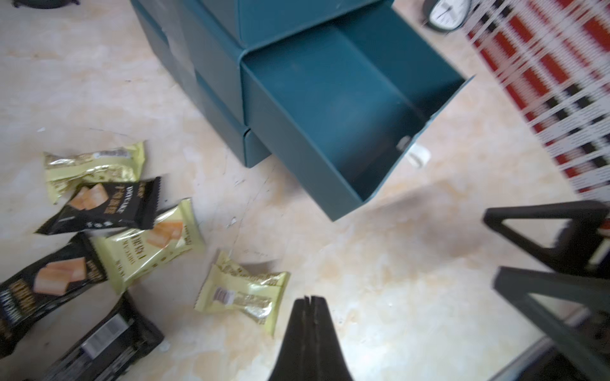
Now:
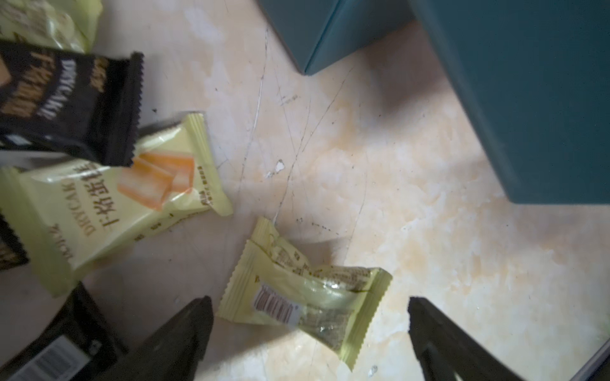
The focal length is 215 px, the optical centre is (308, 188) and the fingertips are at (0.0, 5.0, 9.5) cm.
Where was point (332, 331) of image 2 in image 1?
[257, 310]
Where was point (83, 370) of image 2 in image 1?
[125, 331]
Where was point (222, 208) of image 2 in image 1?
[198, 246]
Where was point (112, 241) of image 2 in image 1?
[142, 266]
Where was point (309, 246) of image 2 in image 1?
[252, 266]
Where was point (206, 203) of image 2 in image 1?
[188, 244]
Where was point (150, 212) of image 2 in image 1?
[160, 250]
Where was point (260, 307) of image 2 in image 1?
[215, 298]
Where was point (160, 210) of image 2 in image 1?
[165, 249]
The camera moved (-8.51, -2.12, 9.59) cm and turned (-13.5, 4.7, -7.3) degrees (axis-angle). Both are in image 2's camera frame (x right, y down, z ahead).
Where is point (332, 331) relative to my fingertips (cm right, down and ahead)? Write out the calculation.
In image 1: (257, 310)
Lens distortion: small
Without the rotation = (257, 310) rotated by (13.5, -4.7, 7.3) degrees = (233, 244)
Disparity in x = 233 - 332 = -99 px
Pixels from centre = 233 - 308 = -75 px
Depth = (focal length * move right - pixels from centre * move ahead) / disparity = (215 * (-8.51) - (-75) * 9.59) / (-99) = (-1829.65 - (-719.25)) / (-99) = -1110.4 / (-99) = 11.2 cm
Right of the camera ~ 1.3 cm
Down from the camera ~ 7.0 cm
From the fingertips = (right, down, depth) - fingertips = (1.3, 7.0, 11.2) - (0.0, 5.0, 9.5) = (1.3, 2.0, 1.7) cm
If I closed now, would that point be between the fingertips? no
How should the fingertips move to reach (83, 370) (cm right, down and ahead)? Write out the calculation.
In image 1: (125, 331)
Lens distortion: small
Without the rotation = (125, 331) rotated by (13.5, -4.7, 7.3) degrees = (102, 251)
Disparity in y = 251 - 370 = -119 px
Pixels from centre = 251 - 188 = 63 px
Depth = (focal length * move down - pixels from centre * move ahead) / disparity = (215 * (-2.12) - 63 * 9.59) / (-119) = (-455.8 - 604.17) / (-119) = -1059.97 / (-119) = 8.9 cm
Right of the camera ~ -9.4 cm
Down from the camera ~ 7.1 cm
From the fingertips = (right, down, depth) - fingertips = (-9.4, 7.1, 8.9) - (0.0, 5.0, 9.5) = (-9.4, 2.1, -0.6) cm
If I closed now, would that point be between the fingertips? no
